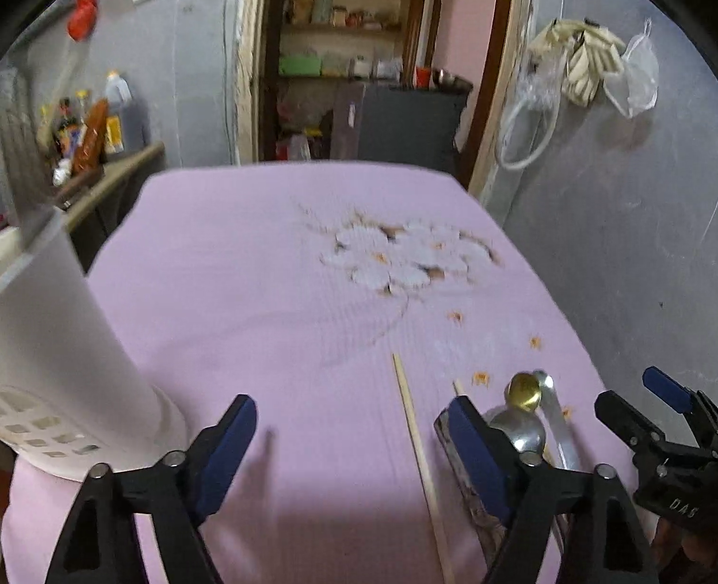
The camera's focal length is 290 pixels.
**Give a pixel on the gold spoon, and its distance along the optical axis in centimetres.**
524,392, 15.7 cm

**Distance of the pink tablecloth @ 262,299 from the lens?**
I'd say 20.6 cm.

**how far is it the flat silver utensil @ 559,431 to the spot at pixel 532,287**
roughly 15.9 cm

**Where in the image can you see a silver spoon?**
520,427

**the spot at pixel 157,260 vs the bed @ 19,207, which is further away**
I can't find the bed in this picture.

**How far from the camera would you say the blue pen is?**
I'd need a view that shows the blue pen, and this one doesn't.

